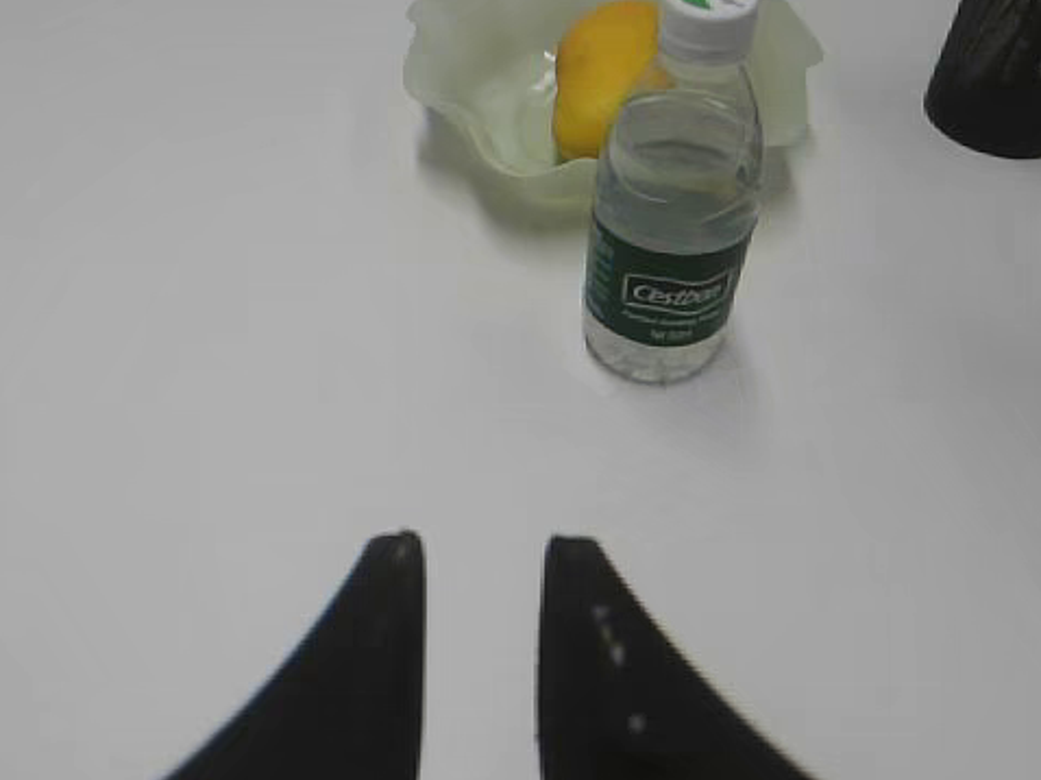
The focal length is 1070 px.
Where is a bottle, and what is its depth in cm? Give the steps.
Pixel: (682, 151)
Opposite edges: (600, 165), (756, 184)
Span in the image = sqrt((756 - 600)^2 + (184 - 165)^2) = 157 px
Real span: about 5.7 cm
Distance from the camera = focal length * real span / span in the image = 1070 * 5.7 / 157 = 38.8 cm
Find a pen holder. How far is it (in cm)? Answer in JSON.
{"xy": [1039, 20], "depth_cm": 51.2}
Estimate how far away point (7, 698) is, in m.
0.366
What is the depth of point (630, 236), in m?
0.407
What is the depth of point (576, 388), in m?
0.459
